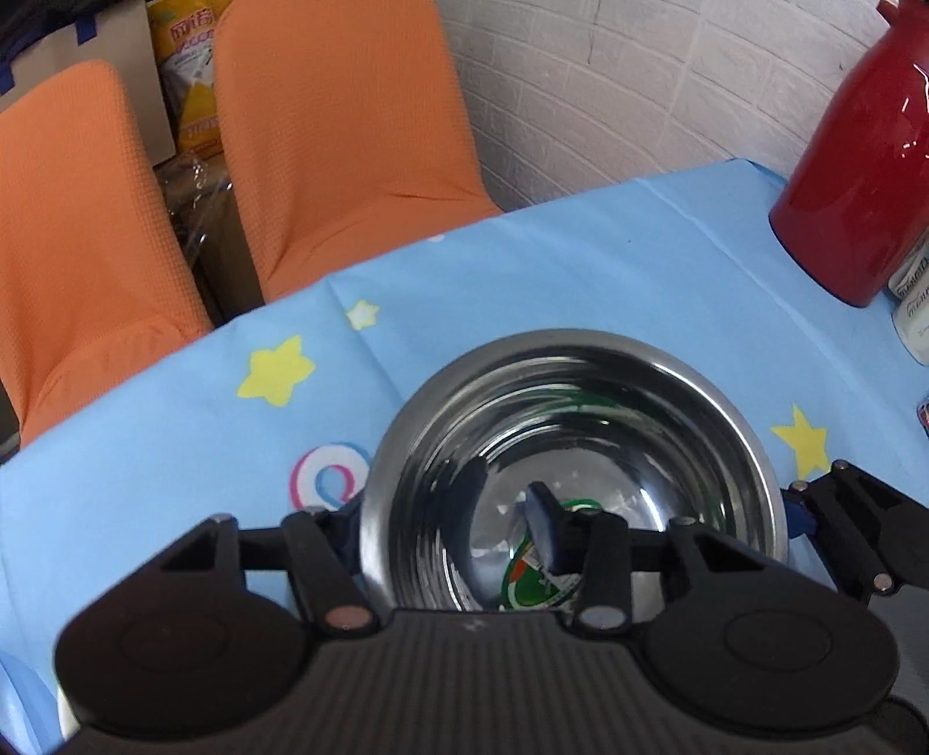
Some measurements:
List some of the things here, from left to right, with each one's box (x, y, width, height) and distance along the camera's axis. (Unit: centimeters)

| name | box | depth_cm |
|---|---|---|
| orange chair | [214, 0, 285, 301] | 52.1 |
| green packet | [500, 499, 102, 111] | 14.0 |

